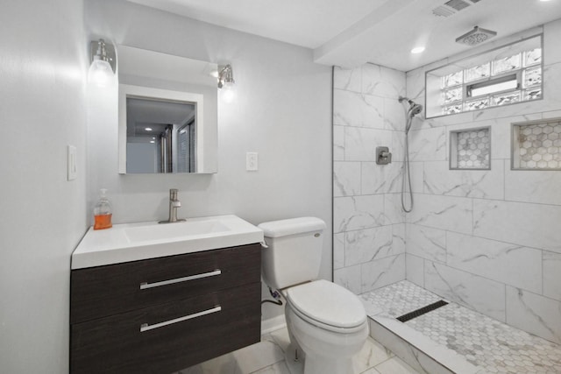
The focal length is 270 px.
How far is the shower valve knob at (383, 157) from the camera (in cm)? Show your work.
Edges: (383, 146), (383, 165)
Real size ≈ 18.0 cm
Apparent size = 165 − 146 = 19 px
Depth = focal length × real size / apparent size = 270 × 18.0 / 19 = 255.8 cm
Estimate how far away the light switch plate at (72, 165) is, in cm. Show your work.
Edges: (71, 145), (71, 180)
Real size ≈ 13.4 cm
Apparent size = 180 − 145 = 35 px
Depth = focal length × real size / apparent size = 270 × 13.4 / 35 = 103.4 cm
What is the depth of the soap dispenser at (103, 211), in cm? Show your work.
Edges: (102, 188), (102, 229)
Real size ≈ 22.5 cm
Apparent size = 229 − 188 = 41 px
Depth = focal length × real size / apparent size = 270 × 22.5 / 41 = 148.2 cm
